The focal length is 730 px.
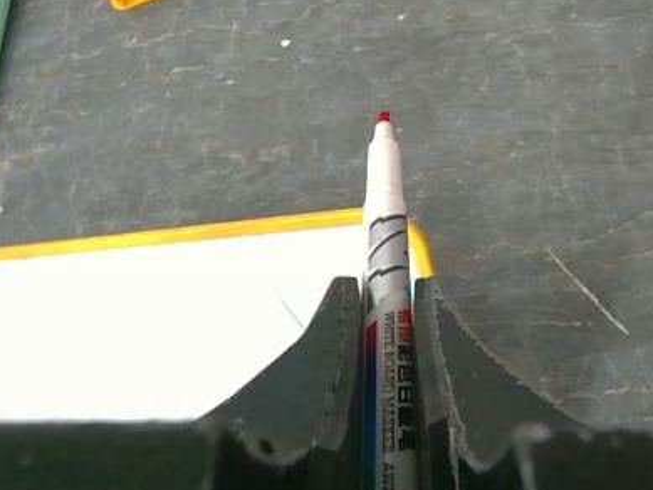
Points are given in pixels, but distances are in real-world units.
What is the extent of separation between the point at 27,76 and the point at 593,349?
0.564m

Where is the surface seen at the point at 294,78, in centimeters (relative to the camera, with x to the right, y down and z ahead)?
(-2.4, -13.0, 56.3)

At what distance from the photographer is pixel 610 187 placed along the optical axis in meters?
0.430

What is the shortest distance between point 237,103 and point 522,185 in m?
0.243

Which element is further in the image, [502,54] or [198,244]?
[502,54]

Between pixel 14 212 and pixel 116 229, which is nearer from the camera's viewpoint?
pixel 116 229

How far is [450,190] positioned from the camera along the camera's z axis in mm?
475

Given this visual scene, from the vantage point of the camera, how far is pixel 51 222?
61.9 cm

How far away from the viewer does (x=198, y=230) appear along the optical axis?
33.6cm

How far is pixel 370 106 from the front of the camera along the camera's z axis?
52.4 cm

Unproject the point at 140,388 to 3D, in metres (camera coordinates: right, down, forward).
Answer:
(-0.097, 0.076, 0.400)

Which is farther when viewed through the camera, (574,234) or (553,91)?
(553,91)

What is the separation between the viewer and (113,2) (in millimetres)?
680

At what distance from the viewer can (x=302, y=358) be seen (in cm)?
10.0

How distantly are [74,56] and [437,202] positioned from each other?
39.1 cm

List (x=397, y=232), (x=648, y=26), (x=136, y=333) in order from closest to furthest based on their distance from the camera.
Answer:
(x=397, y=232)
(x=136, y=333)
(x=648, y=26)

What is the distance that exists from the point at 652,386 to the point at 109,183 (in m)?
0.435

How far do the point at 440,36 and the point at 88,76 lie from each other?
1.075 ft

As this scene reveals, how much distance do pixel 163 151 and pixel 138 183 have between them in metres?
0.032

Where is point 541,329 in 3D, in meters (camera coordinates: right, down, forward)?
(0.127, 0.050, 0.421)

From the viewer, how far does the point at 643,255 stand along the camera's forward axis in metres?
0.408

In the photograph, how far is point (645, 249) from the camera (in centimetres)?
40.9

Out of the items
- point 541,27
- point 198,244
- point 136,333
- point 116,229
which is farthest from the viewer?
point 116,229
